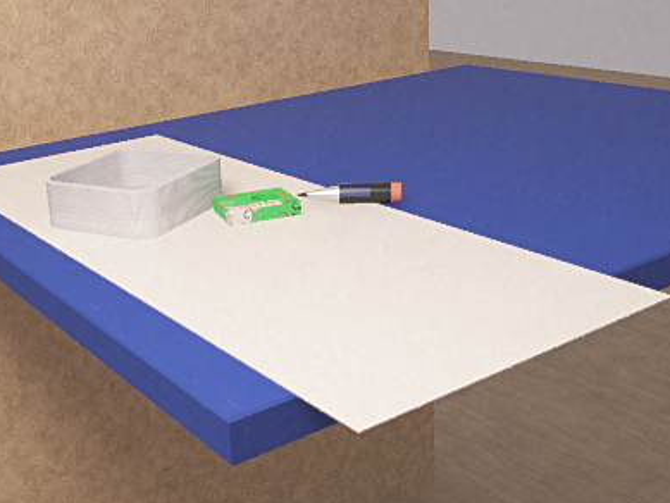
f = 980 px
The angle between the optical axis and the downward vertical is 70°.
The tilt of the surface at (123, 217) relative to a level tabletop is 90°.
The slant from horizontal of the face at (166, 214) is 90°.
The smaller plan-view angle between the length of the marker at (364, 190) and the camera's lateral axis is 2°.
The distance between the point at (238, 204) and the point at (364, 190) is 0.11 meters.
